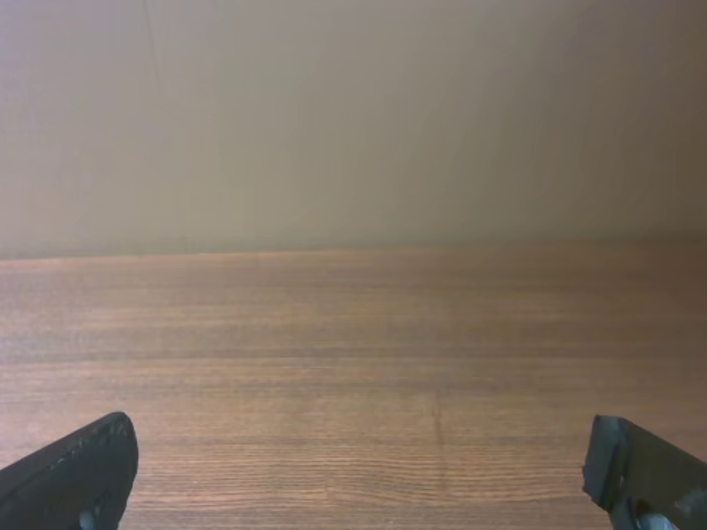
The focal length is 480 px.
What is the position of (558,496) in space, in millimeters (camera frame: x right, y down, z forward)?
(127, 143, 289)

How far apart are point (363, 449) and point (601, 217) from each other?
0.490m

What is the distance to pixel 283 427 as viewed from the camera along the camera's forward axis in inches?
13.85

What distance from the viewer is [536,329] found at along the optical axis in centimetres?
45.3

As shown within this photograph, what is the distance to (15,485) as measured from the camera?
0.065 metres

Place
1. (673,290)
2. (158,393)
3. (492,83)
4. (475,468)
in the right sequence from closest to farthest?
(475,468) → (158,393) → (673,290) → (492,83)

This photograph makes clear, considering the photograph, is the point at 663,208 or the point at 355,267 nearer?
the point at 355,267

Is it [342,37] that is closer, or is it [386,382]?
[386,382]

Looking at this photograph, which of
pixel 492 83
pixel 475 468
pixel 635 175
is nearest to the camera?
pixel 475 468

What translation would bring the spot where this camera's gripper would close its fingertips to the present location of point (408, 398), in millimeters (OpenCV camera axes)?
(41, 70, 281)

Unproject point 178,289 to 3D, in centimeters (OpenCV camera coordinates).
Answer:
(-20.1, 2.8, 55.6)

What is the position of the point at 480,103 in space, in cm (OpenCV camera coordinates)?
(15.6, -19.6, 57.5)

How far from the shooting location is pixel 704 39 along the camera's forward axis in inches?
21.27

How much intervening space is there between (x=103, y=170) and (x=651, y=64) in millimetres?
685

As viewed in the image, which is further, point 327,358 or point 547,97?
point 547,97

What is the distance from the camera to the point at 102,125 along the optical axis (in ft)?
1.930

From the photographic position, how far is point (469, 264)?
1.922 feet

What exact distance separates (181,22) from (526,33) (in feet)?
1.290

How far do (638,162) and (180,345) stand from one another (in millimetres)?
591

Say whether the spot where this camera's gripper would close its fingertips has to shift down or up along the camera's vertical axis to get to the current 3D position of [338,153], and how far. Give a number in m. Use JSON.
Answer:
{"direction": "up", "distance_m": 0.174}

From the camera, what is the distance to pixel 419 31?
21.34 inches

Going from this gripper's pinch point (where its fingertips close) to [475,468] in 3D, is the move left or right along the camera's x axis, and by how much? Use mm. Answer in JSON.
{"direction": "right", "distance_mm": 77}

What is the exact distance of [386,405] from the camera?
36.8cm

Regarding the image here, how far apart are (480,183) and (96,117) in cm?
48.4

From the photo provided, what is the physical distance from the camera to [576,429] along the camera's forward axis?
0.338 metres

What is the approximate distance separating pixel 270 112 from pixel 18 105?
30.0 cm

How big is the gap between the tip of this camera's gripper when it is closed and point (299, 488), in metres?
0.239
